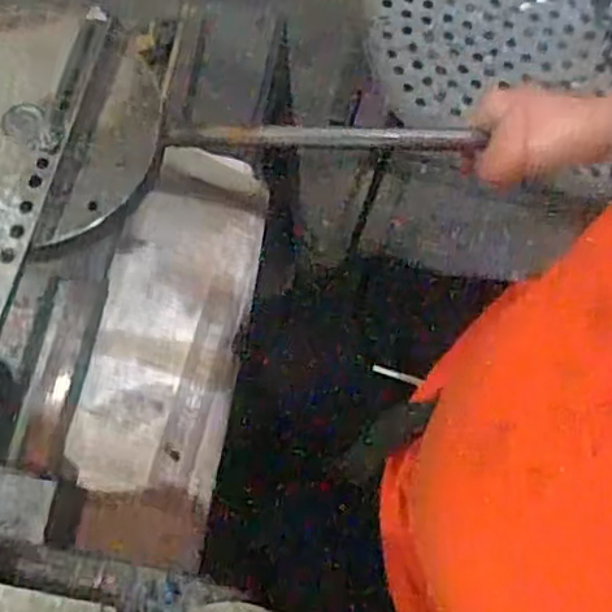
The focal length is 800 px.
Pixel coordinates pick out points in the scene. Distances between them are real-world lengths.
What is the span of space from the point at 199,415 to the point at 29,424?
162mm

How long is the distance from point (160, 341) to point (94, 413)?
75mm

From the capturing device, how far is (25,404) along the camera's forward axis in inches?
20.77

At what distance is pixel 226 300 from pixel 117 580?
0.281 m

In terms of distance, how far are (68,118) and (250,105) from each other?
0.236m

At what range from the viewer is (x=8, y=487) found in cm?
50.3

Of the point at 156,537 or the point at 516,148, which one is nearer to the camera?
the point at 516,148

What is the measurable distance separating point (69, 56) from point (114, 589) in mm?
370

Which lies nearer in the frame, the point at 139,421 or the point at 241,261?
the point at 139,421

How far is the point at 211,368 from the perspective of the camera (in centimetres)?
67.5

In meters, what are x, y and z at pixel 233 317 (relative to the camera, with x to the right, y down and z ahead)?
(-0.063, 0.010, 0.703)

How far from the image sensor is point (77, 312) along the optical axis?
54.7 cm

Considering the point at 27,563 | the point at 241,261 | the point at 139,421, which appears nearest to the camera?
the point at 27,563

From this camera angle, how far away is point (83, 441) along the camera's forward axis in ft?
1.992

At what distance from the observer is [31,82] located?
0.595 metres

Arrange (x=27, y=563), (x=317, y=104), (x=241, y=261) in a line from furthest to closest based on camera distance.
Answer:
1. (x=317, y=104)
2. (x=241, y=261)
3. (x=27, y=563)

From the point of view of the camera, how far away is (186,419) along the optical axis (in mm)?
646

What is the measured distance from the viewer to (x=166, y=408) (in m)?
0.638

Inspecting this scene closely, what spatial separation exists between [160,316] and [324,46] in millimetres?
317

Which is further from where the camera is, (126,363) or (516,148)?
(126,363)

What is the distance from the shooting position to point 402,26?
774 millimetres

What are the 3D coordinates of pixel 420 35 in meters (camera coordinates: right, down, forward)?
(0.112, -0.266, 0.774)

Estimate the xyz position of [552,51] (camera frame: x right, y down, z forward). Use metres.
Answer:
(0.249, -0.257, 0.792)
